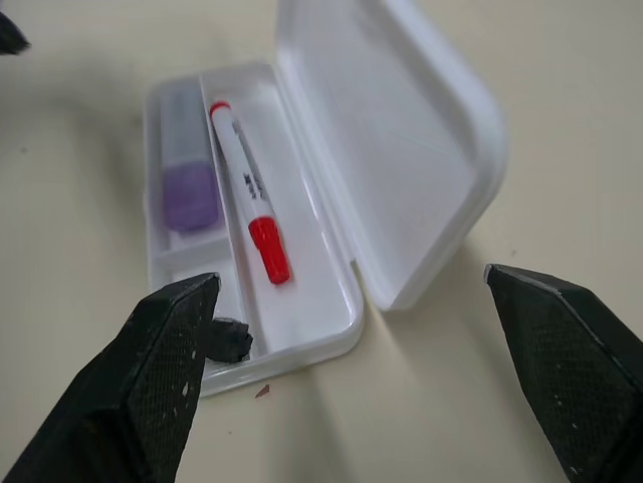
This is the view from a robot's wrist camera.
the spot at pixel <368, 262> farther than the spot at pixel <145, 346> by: 130 mm
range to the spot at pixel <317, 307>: 198 mm
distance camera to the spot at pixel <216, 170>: 236 mm
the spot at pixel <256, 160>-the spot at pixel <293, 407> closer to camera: the spot at pixel <293, 407>
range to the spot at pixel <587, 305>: 71 mm
